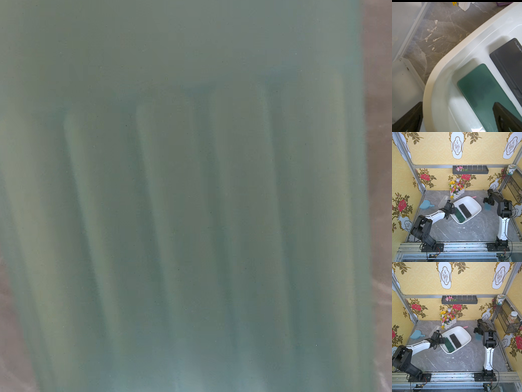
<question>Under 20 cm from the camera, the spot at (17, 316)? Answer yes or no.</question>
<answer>Yes.</answer>
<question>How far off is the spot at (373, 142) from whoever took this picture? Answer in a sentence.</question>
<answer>I'd estimate 8.4 cm.</answer>
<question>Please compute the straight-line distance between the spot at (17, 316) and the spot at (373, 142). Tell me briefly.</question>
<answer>~10.5 cm</answer>
